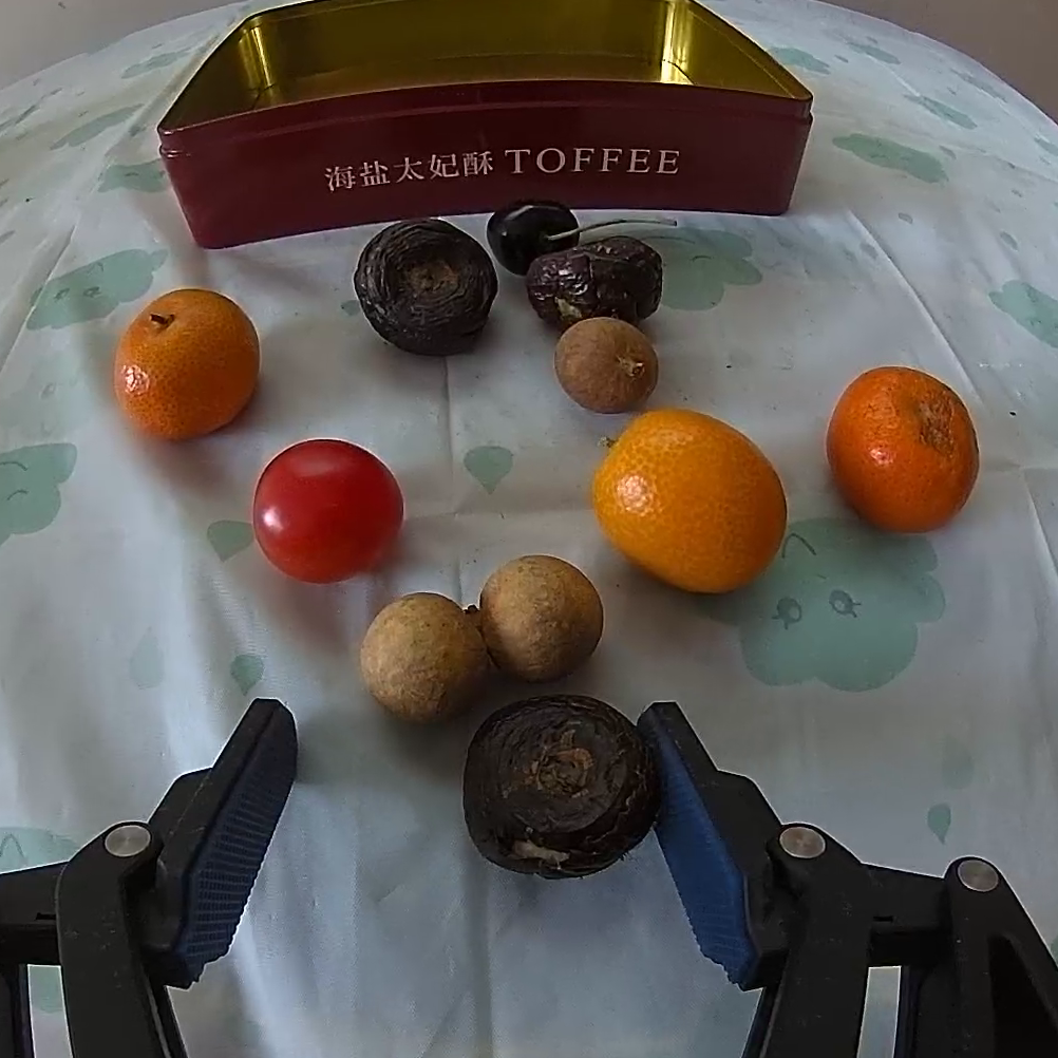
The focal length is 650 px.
Which way the red tomato near (327, 512) moves to reach the empty red toffee tin near (490, 164), left or right in the image: right.
The way the dried date must go, vertically in the frame, to land at the red tomato near (327, 512) is down.
Considering only the image's vertical axis, the way the red tomato near (327, 512) lies from the dark cherry is down.
In camera directions, the empty red toffee tin near (490, 164) must be moved to the dried date near (593, 282) by 0.9 in right, 2.3 in down and 1.5 in back.
Pushing the empty red toffee tin near (490, 164) to the red tomato near (327, 512) moves it, in depth from the camera, closer
In the photo, the red tomato near (327, 512) appears, relative to the dark cherry, more to the left.
